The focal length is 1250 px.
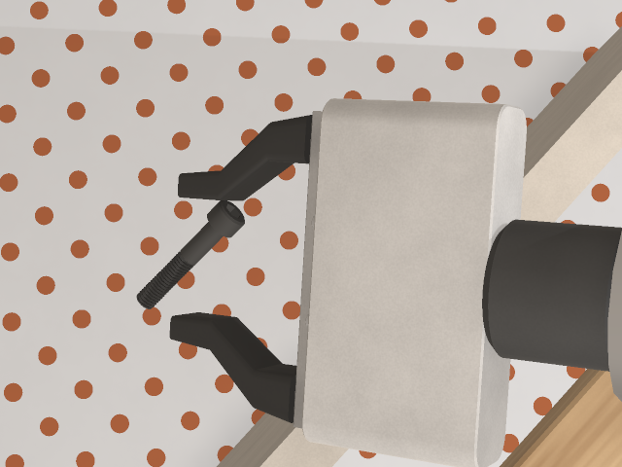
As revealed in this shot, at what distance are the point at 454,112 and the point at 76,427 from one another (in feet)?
3.131

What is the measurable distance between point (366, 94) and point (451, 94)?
8.9 centimetres

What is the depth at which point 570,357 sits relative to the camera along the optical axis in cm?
38.7

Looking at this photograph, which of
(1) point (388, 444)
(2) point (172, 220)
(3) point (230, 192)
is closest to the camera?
(1) point (388, 444)

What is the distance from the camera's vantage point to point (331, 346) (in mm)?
422

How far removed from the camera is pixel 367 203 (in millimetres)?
415

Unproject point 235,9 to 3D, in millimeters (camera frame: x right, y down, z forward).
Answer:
(-80, -236, 1316)

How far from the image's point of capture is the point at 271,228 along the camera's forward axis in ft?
4.255

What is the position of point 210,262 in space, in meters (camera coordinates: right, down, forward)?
(-0.104, 0.030, 1.294)

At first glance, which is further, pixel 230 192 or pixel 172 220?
pixel 172 220

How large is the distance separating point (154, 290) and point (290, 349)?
82.4cm

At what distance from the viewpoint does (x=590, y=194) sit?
1.299m

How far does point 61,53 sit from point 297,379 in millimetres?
946

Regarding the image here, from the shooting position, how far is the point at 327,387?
0.423 metres

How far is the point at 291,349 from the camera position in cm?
128.7

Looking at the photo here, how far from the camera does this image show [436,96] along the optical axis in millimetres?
1308

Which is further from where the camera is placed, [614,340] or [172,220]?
[172,220]

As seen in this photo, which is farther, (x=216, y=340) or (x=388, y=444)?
(x=216, y=340)

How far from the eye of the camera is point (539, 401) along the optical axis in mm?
1282

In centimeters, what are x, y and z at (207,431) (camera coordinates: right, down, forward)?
(-10.6, 20.3, 128.0)

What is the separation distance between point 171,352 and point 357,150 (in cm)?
89.7

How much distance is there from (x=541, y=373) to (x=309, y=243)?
0.897m

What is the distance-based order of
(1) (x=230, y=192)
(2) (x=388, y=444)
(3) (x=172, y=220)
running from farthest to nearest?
(3) (x=172, y=220) > (1) (x=230, y=192) > (2) (x=388, y=444)
